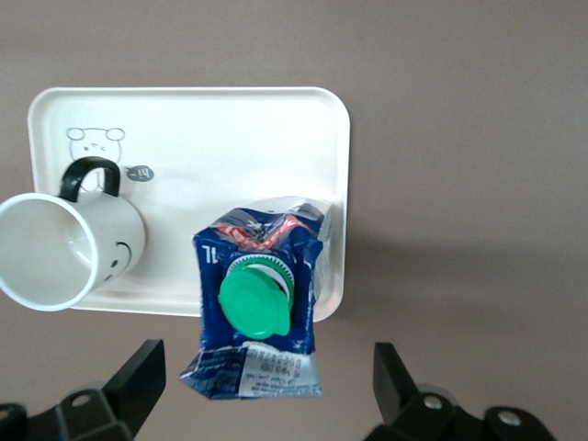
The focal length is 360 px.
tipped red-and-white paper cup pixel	No tipped red-and-white paper cup in this image.
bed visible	0.
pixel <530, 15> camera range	29.6 cm.
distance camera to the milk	16.2 cm.
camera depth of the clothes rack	Not in the image.
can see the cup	1.
